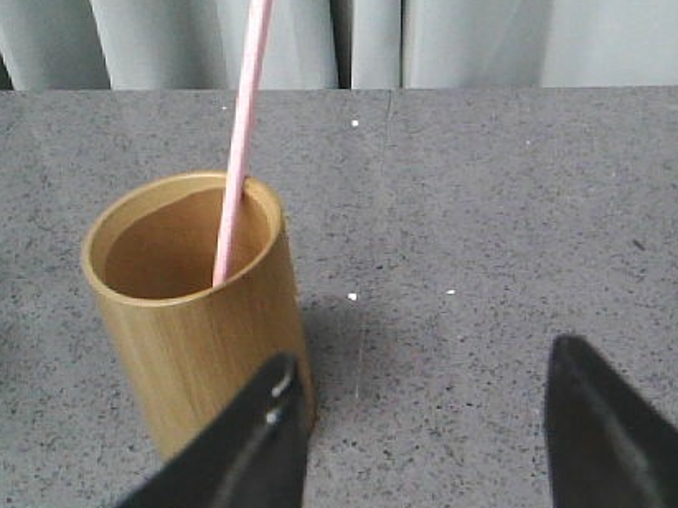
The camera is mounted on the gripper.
Which is in closer range of the fingertips, the pale pink chopstick or the bamboo holder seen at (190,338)? Answer in a sentence.
Between the pale pink chopstick and the bamboo holder, the end effector is closest to the bamboo holder.
